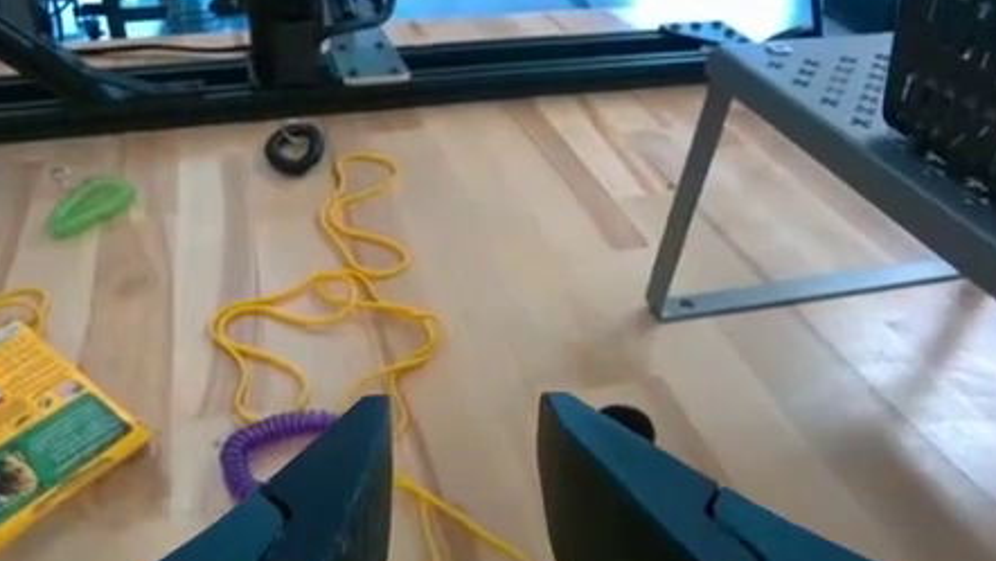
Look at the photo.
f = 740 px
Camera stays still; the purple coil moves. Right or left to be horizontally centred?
right
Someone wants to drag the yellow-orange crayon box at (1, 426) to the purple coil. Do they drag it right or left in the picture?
right
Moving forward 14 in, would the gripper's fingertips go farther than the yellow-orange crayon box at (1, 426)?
yes
